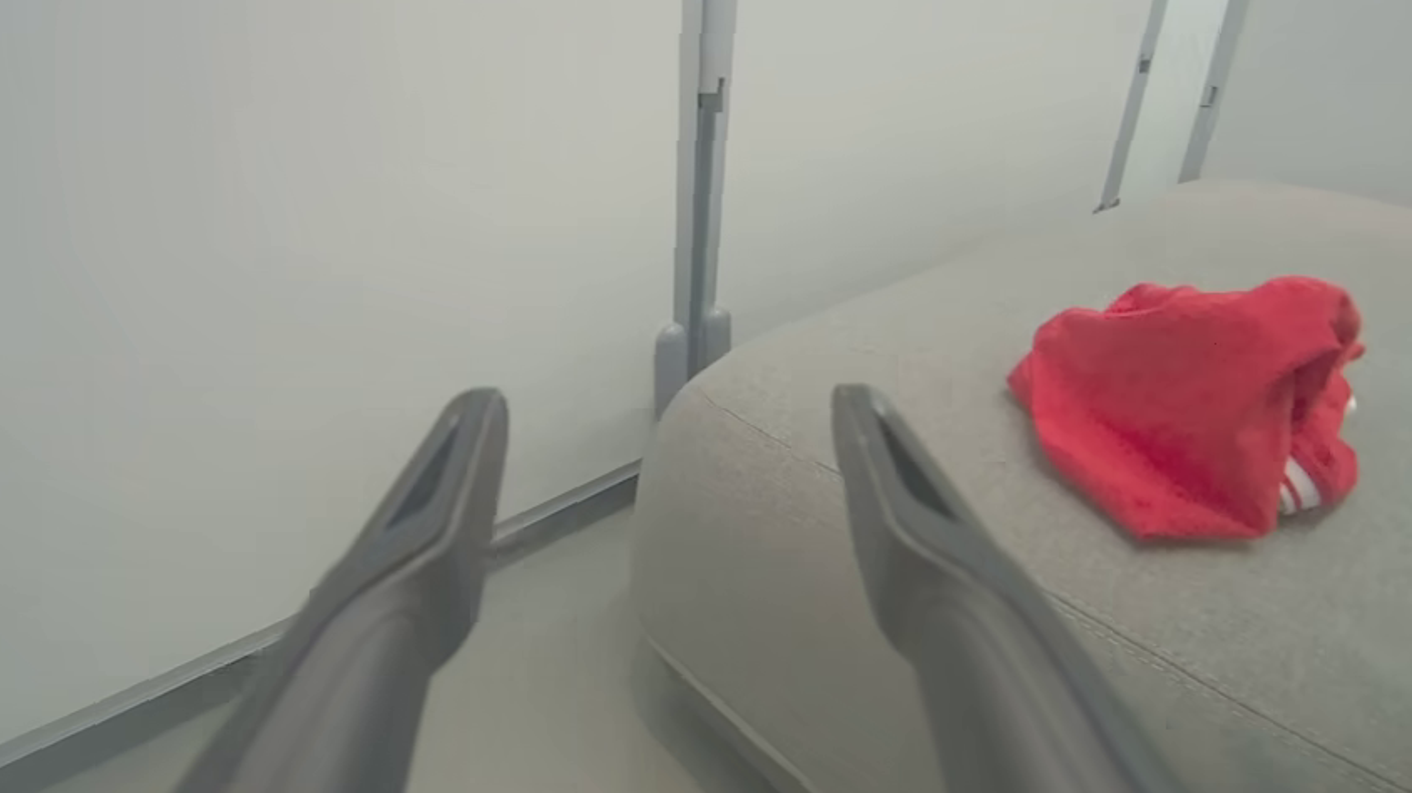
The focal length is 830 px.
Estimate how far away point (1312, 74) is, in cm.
114.2
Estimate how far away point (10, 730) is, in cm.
57.4
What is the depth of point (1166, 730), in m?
0.346
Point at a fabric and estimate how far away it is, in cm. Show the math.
Pixel: (1178, 387)
Edges: (1181, 286), (1192, 537)
Span in the image = sqrt((1192 - 1181)^2 + (537 - 286)^2) = 251 px
True span: about 12.2 cm
Depth = focal length * true span / span in the image = 830 * 12.2 / 251 = 40.3 cm
